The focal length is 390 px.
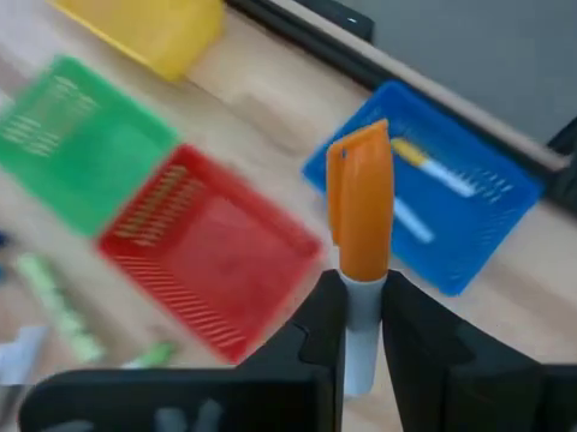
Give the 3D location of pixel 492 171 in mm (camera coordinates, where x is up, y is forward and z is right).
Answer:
(36, 300, 164)

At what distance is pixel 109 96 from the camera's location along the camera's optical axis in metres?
0.39

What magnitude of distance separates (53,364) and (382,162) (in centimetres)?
37.8

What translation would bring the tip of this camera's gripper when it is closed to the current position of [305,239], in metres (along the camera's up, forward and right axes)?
(0.001, 0.196, -0.006)

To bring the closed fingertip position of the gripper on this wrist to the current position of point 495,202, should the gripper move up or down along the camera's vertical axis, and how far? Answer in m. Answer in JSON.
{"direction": "up", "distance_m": 0.031}

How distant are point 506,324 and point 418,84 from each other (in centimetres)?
22.9

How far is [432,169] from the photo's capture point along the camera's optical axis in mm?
341

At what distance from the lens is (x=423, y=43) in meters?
1.35

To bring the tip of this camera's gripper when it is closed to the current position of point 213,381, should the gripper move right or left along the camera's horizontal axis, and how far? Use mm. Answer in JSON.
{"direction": "left", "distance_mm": 28}

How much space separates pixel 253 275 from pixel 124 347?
0.413 feet

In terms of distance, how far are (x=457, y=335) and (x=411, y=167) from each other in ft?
1.01

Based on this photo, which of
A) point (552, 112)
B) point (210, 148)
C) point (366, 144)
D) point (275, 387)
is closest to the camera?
point (275, 387)

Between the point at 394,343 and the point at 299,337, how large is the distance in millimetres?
28

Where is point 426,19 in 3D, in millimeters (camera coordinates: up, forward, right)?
(720, 1382, 505)

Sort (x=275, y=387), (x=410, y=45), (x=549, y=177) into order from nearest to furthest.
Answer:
(x=275, y=387), (x=549, y=177), (x=410, y=45)

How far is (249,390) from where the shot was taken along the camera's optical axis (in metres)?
0.04

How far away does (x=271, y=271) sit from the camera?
343 mm

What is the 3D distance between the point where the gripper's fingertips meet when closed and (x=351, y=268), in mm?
19

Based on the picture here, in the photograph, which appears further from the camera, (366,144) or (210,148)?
(210,148)

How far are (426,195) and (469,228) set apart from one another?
0.157 feet

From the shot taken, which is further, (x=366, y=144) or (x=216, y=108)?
(x=216, y=108)

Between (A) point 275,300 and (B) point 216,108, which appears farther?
(B) point 216,108

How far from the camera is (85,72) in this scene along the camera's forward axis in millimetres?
371

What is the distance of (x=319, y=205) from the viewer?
1.170ft

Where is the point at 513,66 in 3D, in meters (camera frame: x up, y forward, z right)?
(0.519, 1.276, 0.780)

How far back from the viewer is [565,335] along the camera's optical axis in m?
0.29

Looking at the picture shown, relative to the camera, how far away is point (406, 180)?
0.35m
